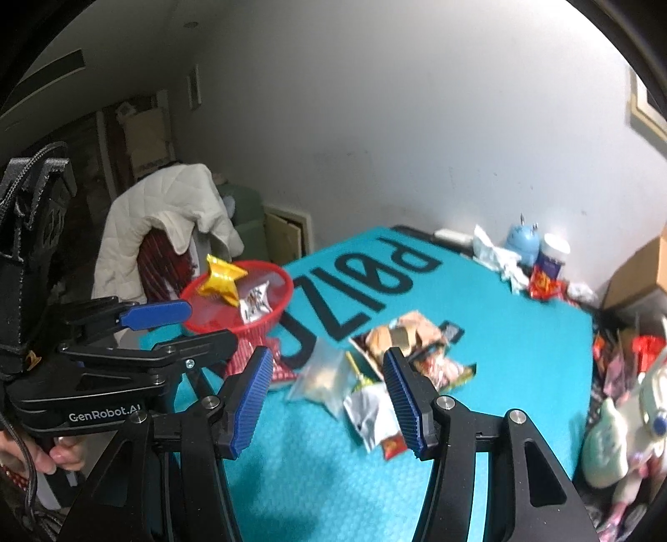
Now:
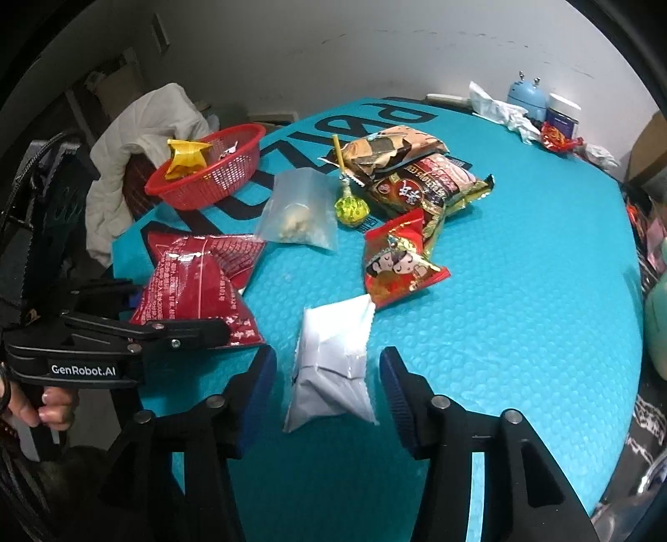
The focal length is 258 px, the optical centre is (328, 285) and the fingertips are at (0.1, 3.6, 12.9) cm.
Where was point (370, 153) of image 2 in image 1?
[389, 346]
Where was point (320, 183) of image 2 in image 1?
[345, 369]
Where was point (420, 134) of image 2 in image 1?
[429, 326]
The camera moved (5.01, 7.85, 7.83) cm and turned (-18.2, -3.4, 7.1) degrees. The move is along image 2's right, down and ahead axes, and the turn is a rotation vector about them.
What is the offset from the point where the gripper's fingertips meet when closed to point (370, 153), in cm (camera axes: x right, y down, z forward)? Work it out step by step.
In image 1: (389, 346)
Lens distortion: too large to triangulate
Depth ≈ 18.8 cm
Right of the camera ≈ 3.5 cm
Down from the camera ≈ -10.8 cm
Offset = (right, down, depth) - fingertips = (3.5, -10.8, 18.8) - (0.1, 3.6, 12.9) = (3.4, -14.4, 5.9) cm
Between the fingers? no
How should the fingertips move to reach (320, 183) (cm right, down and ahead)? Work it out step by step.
In image 1: (345, 369)
Lens distortion: too large to triangulate
Depth ≈ 20.8 cm
Right of the camera ≈ -0.7 cm
Down from the camera ≈ -8.7 cm
Offset = (right, down, depth) - fingertips = (-0.7, -8.7, 20.8) - (0.1, 3.6, 12.9) = (-0.8, -12.3, 7.9) cm
Between the fingers? no
